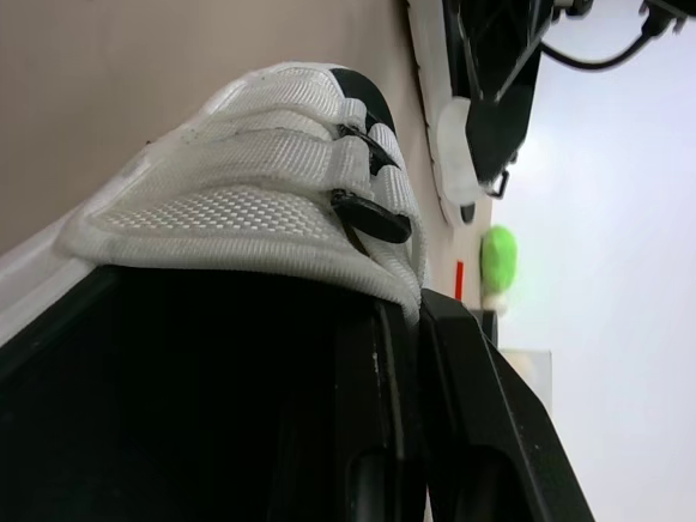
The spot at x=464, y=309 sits 7.6 centimeters from the camera.
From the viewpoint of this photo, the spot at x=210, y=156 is 8.9 centimeters away.
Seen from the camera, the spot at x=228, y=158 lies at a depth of 8.5 centimeters.
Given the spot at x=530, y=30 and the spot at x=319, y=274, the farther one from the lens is the spot at x=530, y=30.
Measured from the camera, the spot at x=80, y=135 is 10.3 centimeters away.
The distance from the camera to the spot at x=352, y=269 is 6.7 centimeters.
